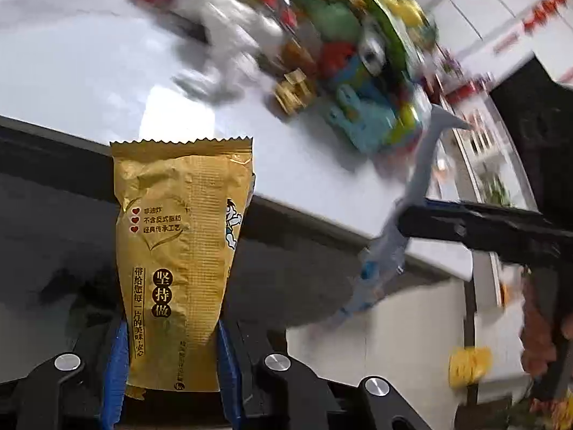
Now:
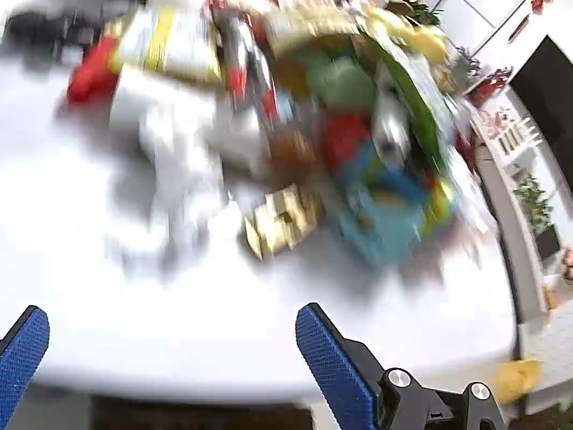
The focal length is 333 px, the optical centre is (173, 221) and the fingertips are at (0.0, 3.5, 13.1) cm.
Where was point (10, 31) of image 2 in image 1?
out of view
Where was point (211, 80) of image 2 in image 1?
out of view
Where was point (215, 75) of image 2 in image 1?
out of view
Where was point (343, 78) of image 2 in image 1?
[337, 18]
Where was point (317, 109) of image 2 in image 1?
[316, 37]
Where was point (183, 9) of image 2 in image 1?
out of view
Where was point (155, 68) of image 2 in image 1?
out of view
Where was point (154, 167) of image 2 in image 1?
[208, 38]
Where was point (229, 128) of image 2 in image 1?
[261, 26]
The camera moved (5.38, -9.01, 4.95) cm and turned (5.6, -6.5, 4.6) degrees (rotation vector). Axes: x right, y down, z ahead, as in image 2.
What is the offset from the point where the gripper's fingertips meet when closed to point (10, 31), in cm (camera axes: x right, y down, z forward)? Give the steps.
Same point in image 1: out of view, so can't triangulate
Depth: about 22.0 cm
Right of the camera: about -13.5 cm
Down from the camera: about -15.9 cm
Offset = (right, down, depth) - fingertips = (-13.5, -15.9, 22.0) - (0.0, 3.5, 13.1) = (-13.5, -19.4, 8.9) cm
Is that point where the fingertips would close? no
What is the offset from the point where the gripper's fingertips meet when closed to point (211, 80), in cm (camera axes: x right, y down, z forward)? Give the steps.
Same point in image 1: out of view, so can't triangulate
Depth: about 19.8 cm
Right of the camera: about 2.5 cm
Down from the camera: about -9.0 cm
Offset = (right, down, depth) - fingertips = (2.5, -9.0, 19.8) - (0.0, 3.5, 13.1) = (2.5, -12.5, 6.7) cm
Is that point where the fingertips would close? no
